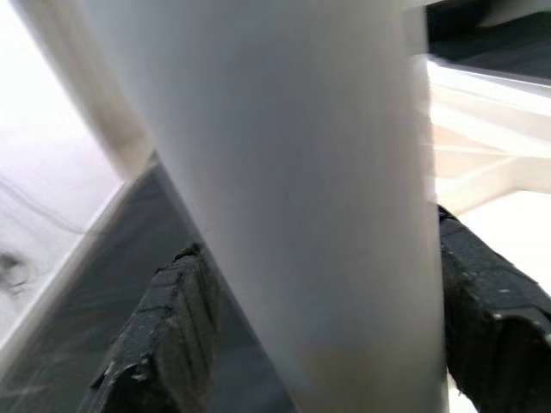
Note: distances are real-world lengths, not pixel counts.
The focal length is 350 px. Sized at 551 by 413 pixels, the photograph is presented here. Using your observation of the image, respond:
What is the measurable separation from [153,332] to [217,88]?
0.045 metres

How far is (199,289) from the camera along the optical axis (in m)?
0.076

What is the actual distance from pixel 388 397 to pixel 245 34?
0.215 feet

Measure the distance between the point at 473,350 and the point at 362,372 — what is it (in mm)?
20

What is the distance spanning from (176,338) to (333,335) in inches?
1.14

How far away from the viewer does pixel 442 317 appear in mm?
66

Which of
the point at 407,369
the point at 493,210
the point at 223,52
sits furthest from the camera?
the point at 493,210

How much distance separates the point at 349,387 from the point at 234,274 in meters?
0.030

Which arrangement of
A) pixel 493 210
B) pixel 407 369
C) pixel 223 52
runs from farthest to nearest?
pixel 493 210, pixel 407 369, pixel 223 52

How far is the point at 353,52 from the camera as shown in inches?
1.67

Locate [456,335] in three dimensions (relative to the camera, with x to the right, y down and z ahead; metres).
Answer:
(0.033, 0.024, 0.065)

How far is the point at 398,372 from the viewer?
6.3cm

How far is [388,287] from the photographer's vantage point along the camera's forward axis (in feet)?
0.181

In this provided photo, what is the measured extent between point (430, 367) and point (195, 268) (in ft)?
0.169

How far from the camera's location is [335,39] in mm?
41

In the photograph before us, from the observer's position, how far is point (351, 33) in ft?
0.137

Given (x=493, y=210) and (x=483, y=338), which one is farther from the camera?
(x=493, y=210)

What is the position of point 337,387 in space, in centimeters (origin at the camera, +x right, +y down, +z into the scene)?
(1.1, 3.3, 6.3)

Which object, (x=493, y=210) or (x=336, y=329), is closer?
(x=336, y=329)

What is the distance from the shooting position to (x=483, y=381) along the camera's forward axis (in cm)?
6.2

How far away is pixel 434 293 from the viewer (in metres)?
0.061

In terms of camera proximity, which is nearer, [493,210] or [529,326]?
[529,326]

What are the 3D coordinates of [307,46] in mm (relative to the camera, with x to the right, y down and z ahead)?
(4, -18, 41)
